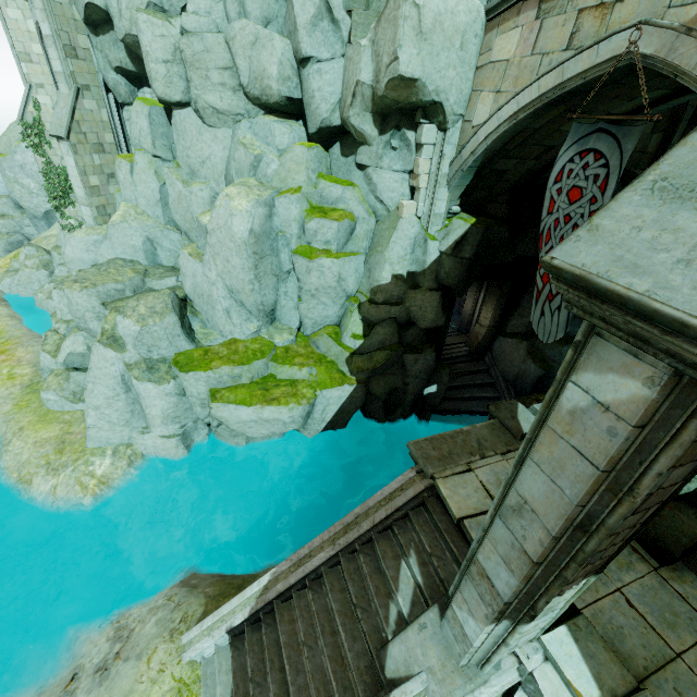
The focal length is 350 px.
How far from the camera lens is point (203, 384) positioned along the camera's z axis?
11727 millimetres

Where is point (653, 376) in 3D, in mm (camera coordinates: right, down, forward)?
(1741, 158, 1986)

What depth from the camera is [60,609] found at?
347 inches

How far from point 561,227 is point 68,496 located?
1573 cm

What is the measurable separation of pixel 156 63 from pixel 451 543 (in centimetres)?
1694

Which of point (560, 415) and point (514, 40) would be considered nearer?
point (560, 415)

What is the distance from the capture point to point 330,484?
1258 centimetres

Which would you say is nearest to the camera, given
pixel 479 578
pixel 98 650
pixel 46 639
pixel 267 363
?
pixel 479 578

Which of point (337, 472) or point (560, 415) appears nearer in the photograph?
point (560, 415)

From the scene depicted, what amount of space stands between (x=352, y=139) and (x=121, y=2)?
9.41m

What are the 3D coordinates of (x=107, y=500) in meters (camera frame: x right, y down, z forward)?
(-7.72, 4.86, 11.16)

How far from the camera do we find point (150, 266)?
50.2 feet

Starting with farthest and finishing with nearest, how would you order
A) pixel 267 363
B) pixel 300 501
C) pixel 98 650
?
1. pixel 267 363
2. pixel 300 501
3. pixel 98 650

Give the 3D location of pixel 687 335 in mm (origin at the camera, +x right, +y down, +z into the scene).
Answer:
(1489, -55, 1529)

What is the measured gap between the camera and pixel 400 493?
21.6 ft

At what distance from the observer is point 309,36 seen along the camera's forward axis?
10273 millimetres

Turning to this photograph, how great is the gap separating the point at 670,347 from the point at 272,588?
24.6ft

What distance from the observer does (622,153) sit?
6.31 meters

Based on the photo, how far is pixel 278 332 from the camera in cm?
1352

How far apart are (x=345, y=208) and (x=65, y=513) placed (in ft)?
43.9

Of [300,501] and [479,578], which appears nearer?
[479,578]

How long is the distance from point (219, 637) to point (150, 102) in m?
17.8

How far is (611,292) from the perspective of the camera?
1743 millimetres
